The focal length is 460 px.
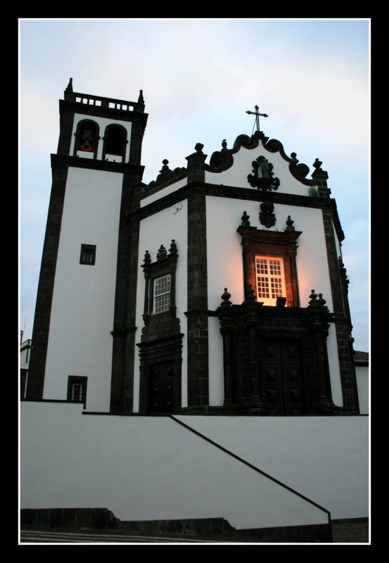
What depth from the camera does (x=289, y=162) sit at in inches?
739

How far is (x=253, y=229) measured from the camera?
667 inches

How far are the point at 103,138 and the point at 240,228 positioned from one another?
8.78m

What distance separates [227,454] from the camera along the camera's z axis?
10.6 metres

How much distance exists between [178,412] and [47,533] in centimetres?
656

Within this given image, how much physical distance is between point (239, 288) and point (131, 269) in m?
4.69

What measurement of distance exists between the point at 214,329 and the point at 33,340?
272 inches

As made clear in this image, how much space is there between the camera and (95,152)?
21078 millimetres

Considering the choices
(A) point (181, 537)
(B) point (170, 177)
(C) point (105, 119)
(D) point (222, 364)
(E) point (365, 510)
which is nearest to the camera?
(A) point (181, 537)

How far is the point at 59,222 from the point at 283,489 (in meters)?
13.6

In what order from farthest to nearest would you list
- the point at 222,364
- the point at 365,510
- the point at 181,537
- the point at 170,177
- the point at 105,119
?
the point at 105,119, the point at 170,177, the point at 222,364, the point at 365,510, the point at 181,537

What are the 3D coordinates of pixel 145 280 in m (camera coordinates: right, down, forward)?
(-1.84, -0.04, 17.56)

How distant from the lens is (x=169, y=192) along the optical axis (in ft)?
59.6

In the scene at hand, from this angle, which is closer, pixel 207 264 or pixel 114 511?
pixel 114 511

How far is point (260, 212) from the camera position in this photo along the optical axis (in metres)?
17.5

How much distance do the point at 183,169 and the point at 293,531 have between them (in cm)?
1281

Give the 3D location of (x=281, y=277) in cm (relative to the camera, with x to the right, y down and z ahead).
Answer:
(320, -14, 1719)

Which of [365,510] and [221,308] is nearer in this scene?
[365,510]

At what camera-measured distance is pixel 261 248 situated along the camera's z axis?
17.1 meters

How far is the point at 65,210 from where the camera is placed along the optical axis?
19.5 m

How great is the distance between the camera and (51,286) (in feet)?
59.5

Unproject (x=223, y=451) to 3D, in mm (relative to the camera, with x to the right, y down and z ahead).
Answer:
(662, 3896, 10648)

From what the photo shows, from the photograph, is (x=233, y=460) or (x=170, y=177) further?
(x=170, y=177)
